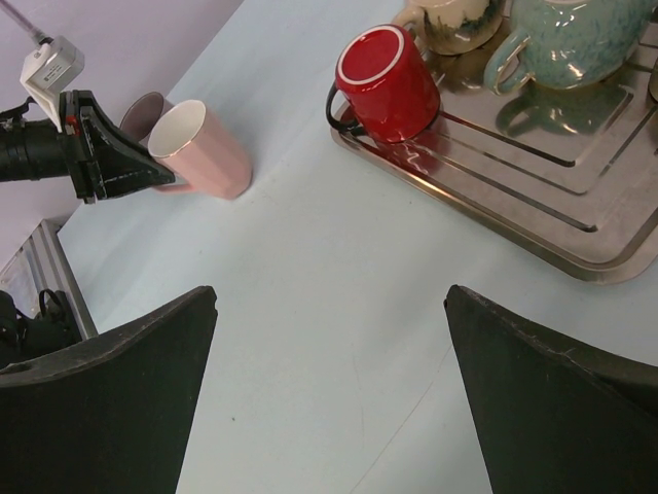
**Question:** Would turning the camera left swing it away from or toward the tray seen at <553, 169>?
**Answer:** away from

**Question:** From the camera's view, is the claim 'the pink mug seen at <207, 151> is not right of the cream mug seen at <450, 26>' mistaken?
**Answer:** no

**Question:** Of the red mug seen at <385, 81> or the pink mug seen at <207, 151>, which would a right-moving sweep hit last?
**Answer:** the red mug

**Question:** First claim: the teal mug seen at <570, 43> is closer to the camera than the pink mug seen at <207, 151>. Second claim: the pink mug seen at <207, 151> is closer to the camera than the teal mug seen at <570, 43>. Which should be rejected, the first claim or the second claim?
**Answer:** the second claim

